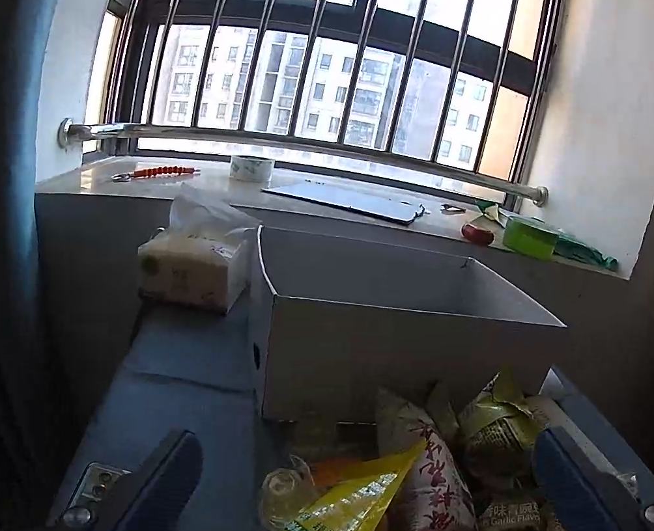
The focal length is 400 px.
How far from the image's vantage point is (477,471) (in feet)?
0.86

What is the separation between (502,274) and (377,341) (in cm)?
43.6

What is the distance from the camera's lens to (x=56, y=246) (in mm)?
561

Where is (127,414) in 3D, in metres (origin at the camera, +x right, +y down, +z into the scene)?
(-0.179, 0.123, 0.304)

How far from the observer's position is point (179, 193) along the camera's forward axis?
20.87 inches

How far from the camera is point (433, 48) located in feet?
3.06

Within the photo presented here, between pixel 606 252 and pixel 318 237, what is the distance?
2.369 ft

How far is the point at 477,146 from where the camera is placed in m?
1.02

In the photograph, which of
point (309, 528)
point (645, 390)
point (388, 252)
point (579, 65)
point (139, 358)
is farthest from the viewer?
point (579, 65)

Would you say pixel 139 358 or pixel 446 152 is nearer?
pixel 139 358

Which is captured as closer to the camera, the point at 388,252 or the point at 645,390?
the point at 388,252

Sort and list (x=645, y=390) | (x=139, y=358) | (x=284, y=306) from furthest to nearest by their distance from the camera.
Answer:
(x=645, y=390) > (x=139, y=358) > (x=284, y=306)

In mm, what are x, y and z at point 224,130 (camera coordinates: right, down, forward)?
(-263, -344, 954)

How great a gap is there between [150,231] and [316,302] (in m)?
0.39

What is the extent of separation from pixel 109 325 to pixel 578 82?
1289mm

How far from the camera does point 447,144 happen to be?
1.03 metres

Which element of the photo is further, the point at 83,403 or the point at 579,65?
the point at 579,65

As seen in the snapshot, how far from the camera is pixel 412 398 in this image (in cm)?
34.6

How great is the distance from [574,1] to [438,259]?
1.12 metres

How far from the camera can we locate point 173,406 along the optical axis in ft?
1.07

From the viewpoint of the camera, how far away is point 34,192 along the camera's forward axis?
534 mm

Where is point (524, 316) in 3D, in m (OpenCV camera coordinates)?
(0.220, 0.054, 0.408)

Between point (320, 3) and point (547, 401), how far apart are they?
3.258 ft
